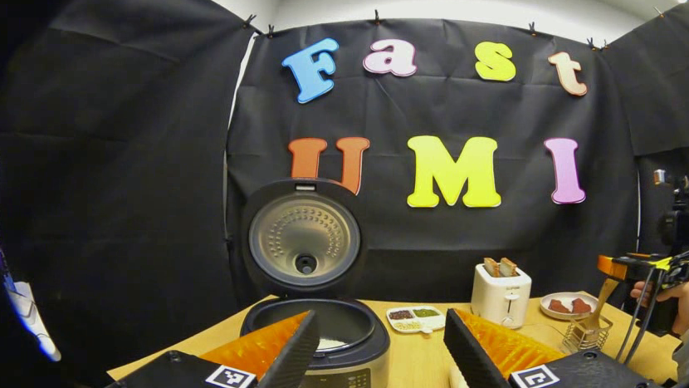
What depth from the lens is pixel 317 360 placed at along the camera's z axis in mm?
265

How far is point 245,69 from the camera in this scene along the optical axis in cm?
105.8

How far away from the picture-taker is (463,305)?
26.91 inches

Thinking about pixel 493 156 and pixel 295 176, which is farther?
pixel 295 176

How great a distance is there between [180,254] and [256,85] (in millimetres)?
843

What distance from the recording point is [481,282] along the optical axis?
0.555 meters

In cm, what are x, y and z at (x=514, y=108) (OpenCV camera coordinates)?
(62.0, -37.6, 79.9)

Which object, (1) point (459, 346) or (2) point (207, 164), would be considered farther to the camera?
(2) point (207, 164)

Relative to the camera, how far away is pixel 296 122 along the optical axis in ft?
3.305

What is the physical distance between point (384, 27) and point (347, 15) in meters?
0.243

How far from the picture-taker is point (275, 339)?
4.40 inches

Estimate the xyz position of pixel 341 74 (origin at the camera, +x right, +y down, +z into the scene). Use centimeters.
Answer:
(-3.0, -55.1, 98.5)

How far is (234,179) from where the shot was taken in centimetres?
102.8

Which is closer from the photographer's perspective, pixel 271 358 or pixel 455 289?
pixel 271 358

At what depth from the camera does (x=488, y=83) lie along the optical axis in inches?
32.75

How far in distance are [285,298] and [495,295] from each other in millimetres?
441

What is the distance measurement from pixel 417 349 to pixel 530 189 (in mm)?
696

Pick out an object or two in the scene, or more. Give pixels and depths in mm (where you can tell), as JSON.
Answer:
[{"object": "white toaster", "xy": [500, 294], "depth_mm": 467}, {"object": "pale wooden spoon", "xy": [599, 305]}, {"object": "round black-and-silver rice cooker", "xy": [327, 350], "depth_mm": 281}, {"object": "square wire-mesh chopstick holder", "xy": [586, 334]}]
